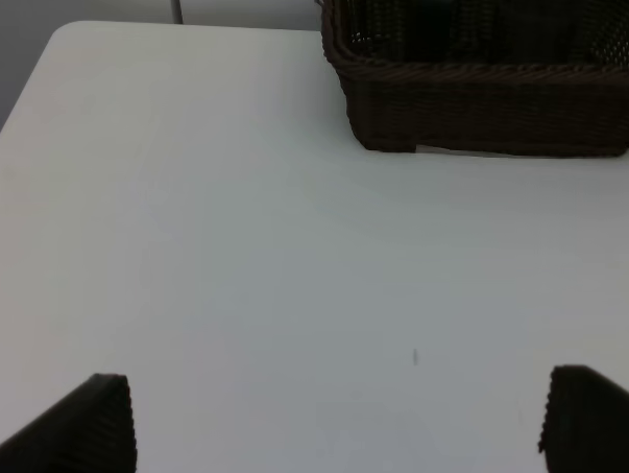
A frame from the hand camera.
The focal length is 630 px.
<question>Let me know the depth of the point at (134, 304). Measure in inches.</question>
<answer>~17.3 inches</answer>
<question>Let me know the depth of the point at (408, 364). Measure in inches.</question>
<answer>~16.3 inches</answer>
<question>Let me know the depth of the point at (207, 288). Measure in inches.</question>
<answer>~17.6 inches</answer>
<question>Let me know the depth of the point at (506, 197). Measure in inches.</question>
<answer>~20.1 inches</answer>
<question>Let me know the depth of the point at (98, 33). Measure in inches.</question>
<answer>~25.0 inches</answer>
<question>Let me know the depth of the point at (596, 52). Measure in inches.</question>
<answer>~23.6 inches</answer>
